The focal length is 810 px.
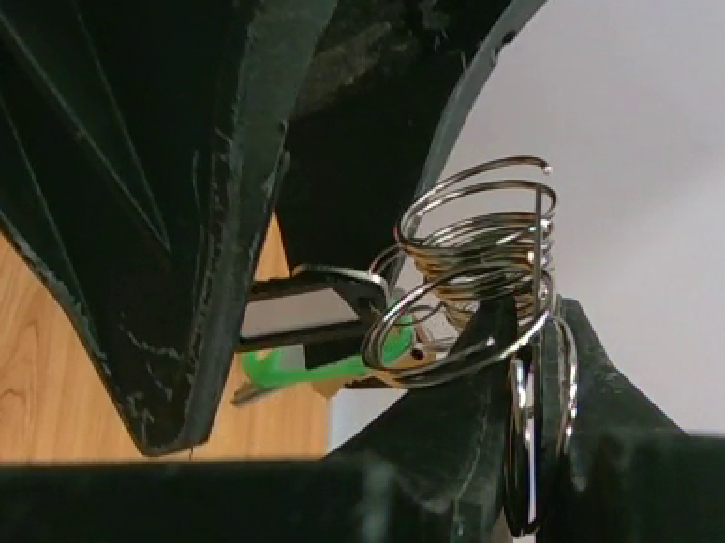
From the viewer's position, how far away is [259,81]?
112 millimetres

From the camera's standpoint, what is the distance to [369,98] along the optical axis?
0.585 feet

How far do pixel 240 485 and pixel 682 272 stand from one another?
0.71 metres

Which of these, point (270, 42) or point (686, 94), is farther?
point (686, 94)

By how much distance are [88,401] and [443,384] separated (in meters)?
0.48

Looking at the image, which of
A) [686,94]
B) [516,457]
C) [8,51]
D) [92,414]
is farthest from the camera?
[686,94]

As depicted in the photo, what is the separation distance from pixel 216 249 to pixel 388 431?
5.0 centimetres

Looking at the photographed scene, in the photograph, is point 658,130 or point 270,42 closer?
point 270,42

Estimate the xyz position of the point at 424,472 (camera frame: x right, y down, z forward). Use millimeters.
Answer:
(6, 18, 74)

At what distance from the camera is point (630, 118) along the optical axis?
2.449 ft

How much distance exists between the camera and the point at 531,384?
0.10m

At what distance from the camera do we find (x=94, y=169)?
0.437 feet

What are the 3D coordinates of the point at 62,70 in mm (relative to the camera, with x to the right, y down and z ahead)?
(-43, -30, 127)

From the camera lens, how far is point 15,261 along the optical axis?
50.7 centimetres

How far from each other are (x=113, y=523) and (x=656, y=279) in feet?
2.34

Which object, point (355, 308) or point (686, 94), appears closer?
point (355, 308)

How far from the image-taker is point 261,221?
0.13 meters

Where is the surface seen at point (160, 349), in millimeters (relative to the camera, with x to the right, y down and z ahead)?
(-31, 12, 140)

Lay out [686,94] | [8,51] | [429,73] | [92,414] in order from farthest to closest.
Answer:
[686,94] > [92,414] > [429,73] > [8,51]

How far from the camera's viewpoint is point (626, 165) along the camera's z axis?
0.74 m

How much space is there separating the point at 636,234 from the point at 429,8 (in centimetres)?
59.7

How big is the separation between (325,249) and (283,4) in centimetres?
9.2

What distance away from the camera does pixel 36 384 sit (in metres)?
0.51
